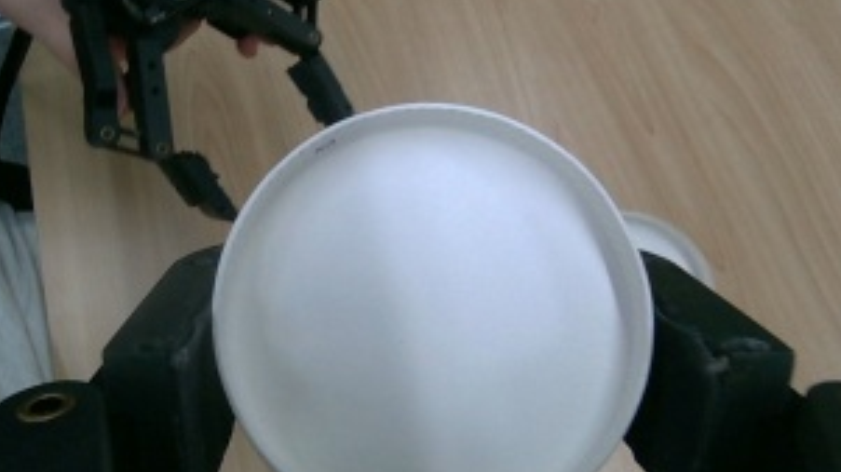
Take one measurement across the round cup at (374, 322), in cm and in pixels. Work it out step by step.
Physical span ≈ 5.4 cm
Opposite edges: (216, 322), (652, 322)
Apparent span = 652 - 216 = 436 px
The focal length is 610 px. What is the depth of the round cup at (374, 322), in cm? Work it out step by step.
Distance from the camera = focal length · physical span / apparent span = 610 · 5.4 / 436 = 7.6 cm
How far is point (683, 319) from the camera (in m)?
0.076
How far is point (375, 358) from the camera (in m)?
0.078
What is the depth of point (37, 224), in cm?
40.4
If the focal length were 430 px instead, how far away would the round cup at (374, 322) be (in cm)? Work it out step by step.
Distance from the camera = focal length · physical span / apparent span = 430 · 5.4 / 436 = 5.3 cm
